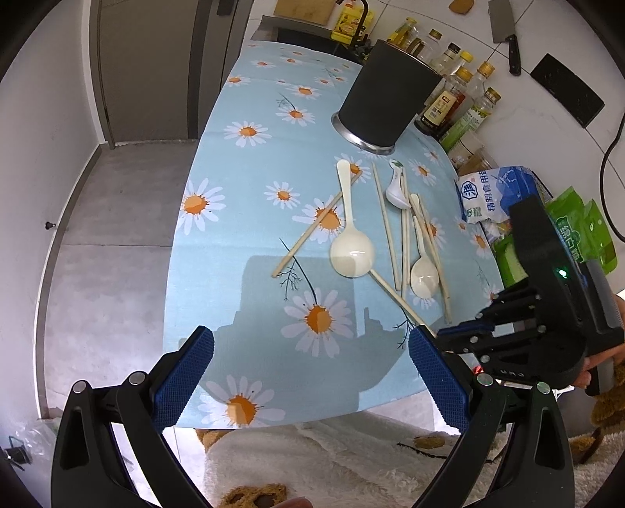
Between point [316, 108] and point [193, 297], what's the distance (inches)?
14.2 in
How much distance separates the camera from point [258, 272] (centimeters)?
20.2 cm.
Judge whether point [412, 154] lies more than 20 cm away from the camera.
yes
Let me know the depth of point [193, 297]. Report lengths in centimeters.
17.4 cm or so.
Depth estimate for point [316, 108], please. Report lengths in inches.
It's 14.1 in away.
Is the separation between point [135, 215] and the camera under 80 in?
yes
